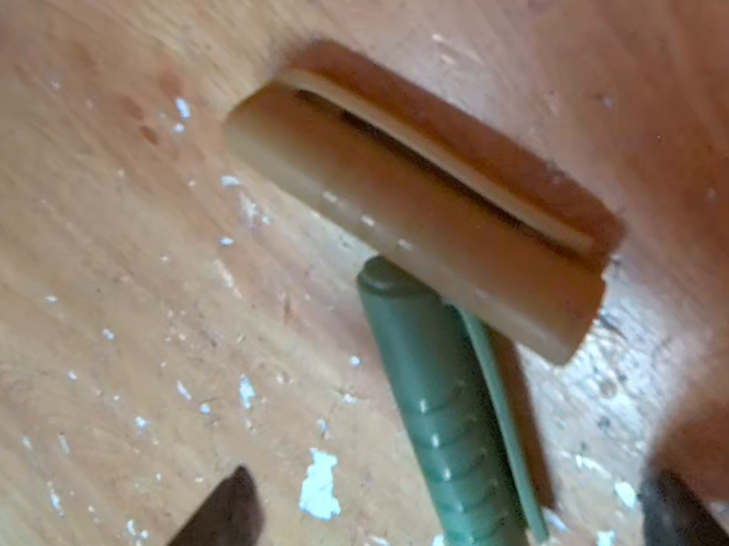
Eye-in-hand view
Give the depth of pixel (178,400) relative to the camera.
Options: 0.273 meters | 0.151 meters

0.151 meters

Let me know the depth of pixel (582,85).
Options: 0.117 meters | 0.047 meters | 0.074 meters | 0.186 meters

0.074 meters

Compared with pixel (203,259), is pixel (492,413) closer to the camera?
Options: Yes | No

Yes

Estimate the distance from the camera to pixel (613,334).
Options: 0.047 meters | 0.090 meters

0.090 meters

What's the length of the vector from pixel (178,400) to pixel (618,273)?
Options: 0.104 meters | 0.219 meters

0.104 meters

Camera distance of pixel (618,273)?
Options: 0.085 meters | 0.135 meters

0.085 meters

What's the distance to pixel (513,274) from the camera position?
Options: 0.159 meters | 0.306 meters | 0.082 meters | 0.043 meters

0.082 meters

distance from pixel (613,334) to pixel (203,259)?
Options: 0.230 meters | 0.077 meters | 0.044 meters | 0.133 meters

0.077 meters

